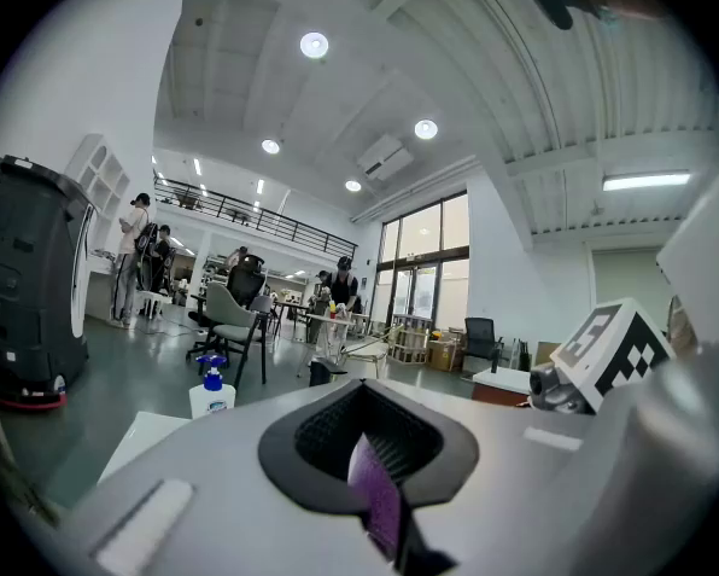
please estimate depth for the spot at pixel (463, 157)

12.2 feet, roughly.

The spot at pixel (479, 337) vs the spot at pixel (471, 166), which is nearer the lens?

The spot at pixel (479, 337) is the nearer one.

camera to the spot at pixel (256, 250) distance pls

Roughly 17.7 feet from the viewpoint.

Is the distance from the camera to the spot at pixel (401, 274) smaller than the distance from the camera to the spot at pixel (448, 342)?

no

Work out how far the spot at pixel (256, 250) is from the spot at pixel (448, 342).

Just about 19.4 feet.

Between the spot at pixel (463, 157) and the spot at pixel (479, 337), how far is it?

They're about 14.4 feet apart.

depth of the spot at pixel (405, 224)

Estimated at 19.3 feet.

